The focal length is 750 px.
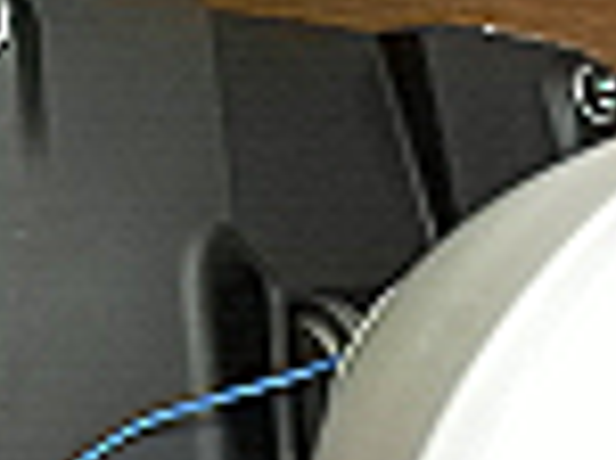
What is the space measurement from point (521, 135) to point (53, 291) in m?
0.42

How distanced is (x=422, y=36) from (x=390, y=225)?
166 millimetres

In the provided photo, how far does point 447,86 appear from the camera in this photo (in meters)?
0.64

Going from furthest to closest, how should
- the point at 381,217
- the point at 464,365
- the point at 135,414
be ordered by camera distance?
1. the point at 381,217
2. the point at 135,414
3. the point at 464,365

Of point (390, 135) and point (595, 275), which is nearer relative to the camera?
point (595, 275)

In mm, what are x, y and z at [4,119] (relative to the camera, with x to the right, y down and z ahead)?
(-187, -69, 438)

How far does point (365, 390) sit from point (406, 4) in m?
0.69

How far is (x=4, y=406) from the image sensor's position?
0.39 m

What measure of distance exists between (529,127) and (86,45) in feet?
1.26

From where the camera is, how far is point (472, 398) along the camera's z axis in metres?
0.13

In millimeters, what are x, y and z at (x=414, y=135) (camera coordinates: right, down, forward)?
(85, -77, 632)

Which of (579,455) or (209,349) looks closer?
(579,455)

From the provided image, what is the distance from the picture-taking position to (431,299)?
0.14 meters

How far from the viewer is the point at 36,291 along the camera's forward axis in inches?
16.34

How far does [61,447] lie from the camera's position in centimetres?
39.2

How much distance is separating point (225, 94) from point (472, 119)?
207mm

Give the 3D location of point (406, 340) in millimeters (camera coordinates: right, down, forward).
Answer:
(17, 20, 138)

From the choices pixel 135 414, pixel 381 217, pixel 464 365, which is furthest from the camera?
pixel 381 217

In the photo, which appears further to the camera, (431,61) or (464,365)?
(431,61)

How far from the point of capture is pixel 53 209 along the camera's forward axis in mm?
435

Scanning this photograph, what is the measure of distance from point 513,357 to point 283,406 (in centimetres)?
29.4

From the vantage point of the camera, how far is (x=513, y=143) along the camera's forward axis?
651 millimetres

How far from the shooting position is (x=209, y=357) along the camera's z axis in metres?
0.44
